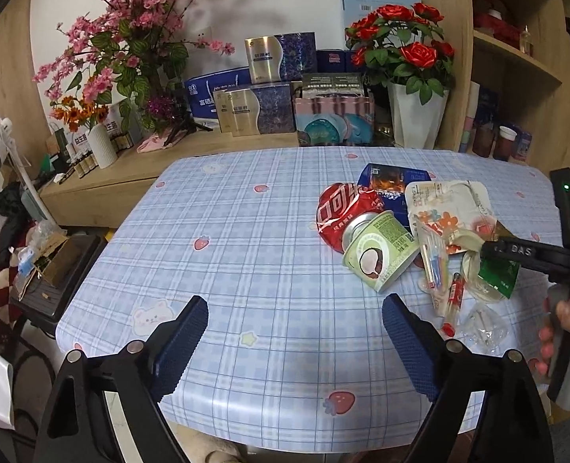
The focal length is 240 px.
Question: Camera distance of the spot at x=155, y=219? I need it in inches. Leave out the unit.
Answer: 16.8

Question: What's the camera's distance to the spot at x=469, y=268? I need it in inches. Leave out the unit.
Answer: 9.6

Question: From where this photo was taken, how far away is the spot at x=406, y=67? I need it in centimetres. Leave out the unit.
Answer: 40.2

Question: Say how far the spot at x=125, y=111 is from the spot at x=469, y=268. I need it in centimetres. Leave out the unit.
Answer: 115.1

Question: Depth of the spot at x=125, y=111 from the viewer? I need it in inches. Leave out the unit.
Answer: 29.3

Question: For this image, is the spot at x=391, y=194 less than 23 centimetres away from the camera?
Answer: No

